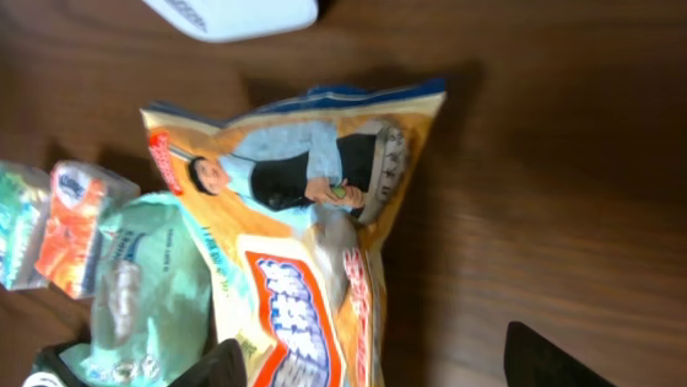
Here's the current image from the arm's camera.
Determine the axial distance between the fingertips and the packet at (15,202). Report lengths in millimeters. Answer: 161 millimeters
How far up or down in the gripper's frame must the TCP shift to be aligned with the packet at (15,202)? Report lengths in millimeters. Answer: 24 millimeters down
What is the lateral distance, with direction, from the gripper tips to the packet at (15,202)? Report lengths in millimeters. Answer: 223 millimeters to the left
